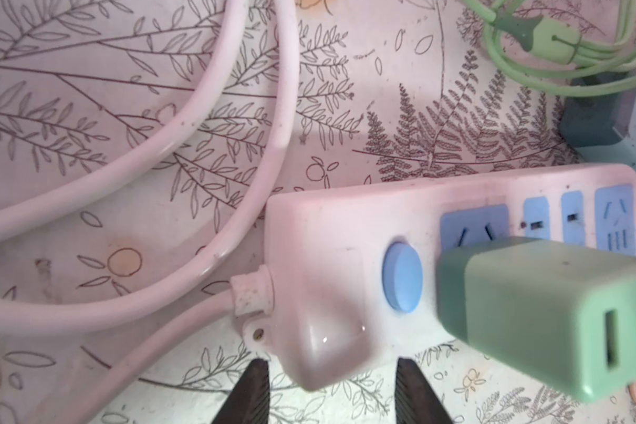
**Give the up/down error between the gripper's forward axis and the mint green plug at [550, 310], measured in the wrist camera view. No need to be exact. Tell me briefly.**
1 inch up.

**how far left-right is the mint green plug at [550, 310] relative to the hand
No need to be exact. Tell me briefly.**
Maybe 2 inches right.

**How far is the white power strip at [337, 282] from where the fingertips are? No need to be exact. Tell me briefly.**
Something like 1 inch.

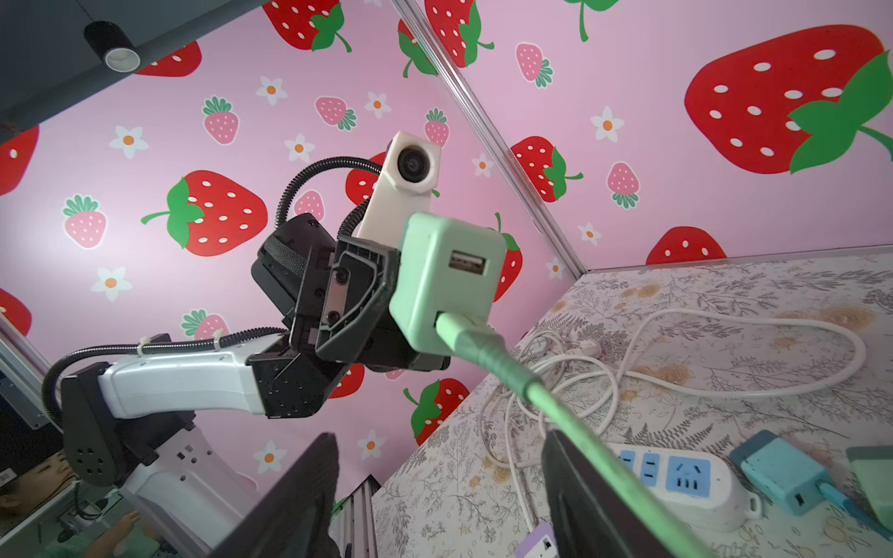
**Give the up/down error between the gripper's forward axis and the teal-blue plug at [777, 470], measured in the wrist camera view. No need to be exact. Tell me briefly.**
6 inches down.

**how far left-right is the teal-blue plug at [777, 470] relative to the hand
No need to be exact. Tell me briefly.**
Maybe 11 inches right.

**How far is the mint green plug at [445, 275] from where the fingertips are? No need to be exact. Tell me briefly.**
Something like 2 inches.

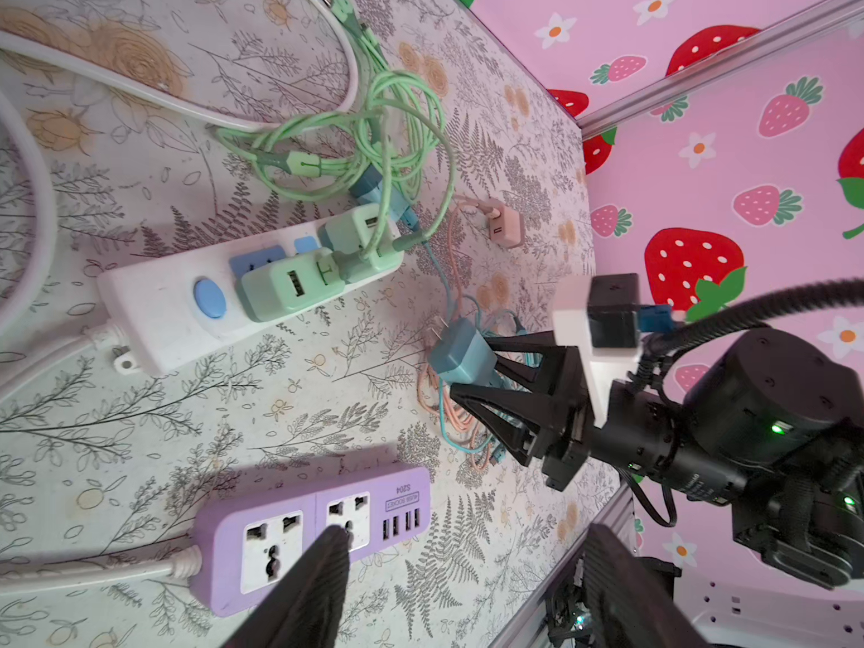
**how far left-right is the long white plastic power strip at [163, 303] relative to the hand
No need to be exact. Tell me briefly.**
Maybe 6 inches left.

